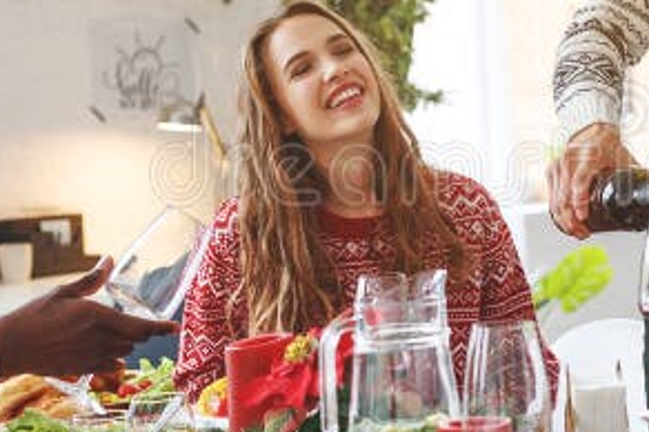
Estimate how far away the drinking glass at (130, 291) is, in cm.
195.9
